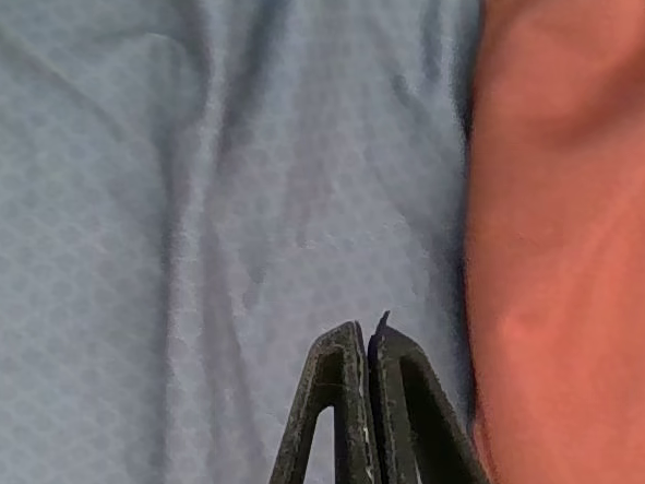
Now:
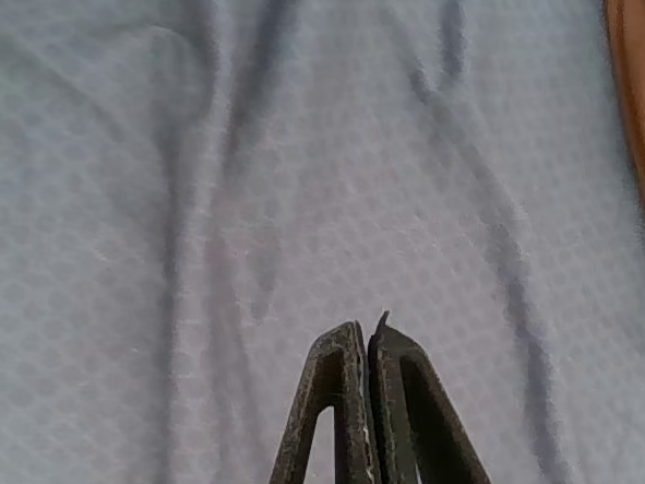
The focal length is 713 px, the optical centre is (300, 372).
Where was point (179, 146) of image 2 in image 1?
[175, 146]
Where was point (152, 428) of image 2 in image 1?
[149, 410]
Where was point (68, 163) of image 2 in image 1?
[71, 161]
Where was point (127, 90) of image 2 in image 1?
[126, 92]
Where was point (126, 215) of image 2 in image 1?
[125, 210]
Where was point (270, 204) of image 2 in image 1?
[260, 201]
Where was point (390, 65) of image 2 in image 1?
[373, 70]
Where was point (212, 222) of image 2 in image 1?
[206, 217]
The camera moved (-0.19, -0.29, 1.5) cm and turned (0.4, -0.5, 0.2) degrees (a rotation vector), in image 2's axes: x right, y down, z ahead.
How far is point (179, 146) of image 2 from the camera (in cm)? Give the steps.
Match in image 1: (175, 146)
Lens distortion: small
With the camera's turn undone = (175, 146) rotated by (-0.4, 0.5, -0.2) degrees = (181, 152)
Parallax in y = 152 - 146 = 6 px, too small to triangulate
Depth ≈ 20.8 cm
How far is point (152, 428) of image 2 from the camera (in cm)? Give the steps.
Match in image 1: (149, 410)
Lens distortion: small
With the camera's turn undone = (149, 410) rotated by (-0.4, 0.5, -0.2) degrees = (156, 415)
Parallax in y = 415 - 428 = -13 px
Pixels from centre = 415 - 372 = 43 px
Depth = (focal length · move down - pixels from centre · move ahead) / parallax = (713 · (-0.29) - 43 · 1.5) / (-13) = (-206.77 - 64.5) / (-13) = -271.27 / (-13) = 20.9 cm
